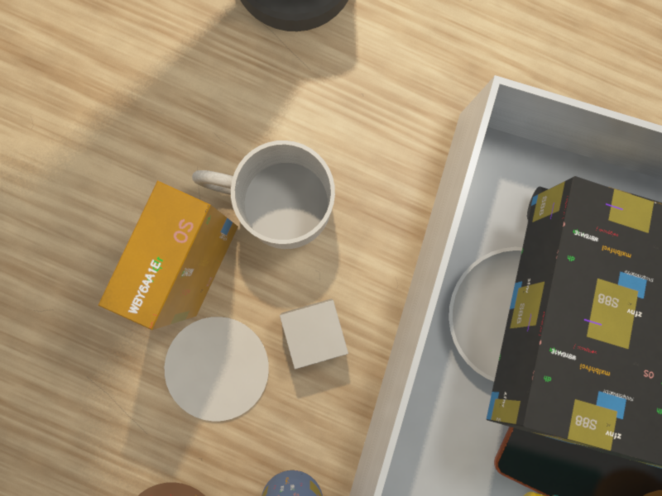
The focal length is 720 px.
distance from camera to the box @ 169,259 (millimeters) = 446
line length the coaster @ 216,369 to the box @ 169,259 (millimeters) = 196
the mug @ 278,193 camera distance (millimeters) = 626
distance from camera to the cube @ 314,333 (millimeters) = 580
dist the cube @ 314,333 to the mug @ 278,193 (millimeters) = 129
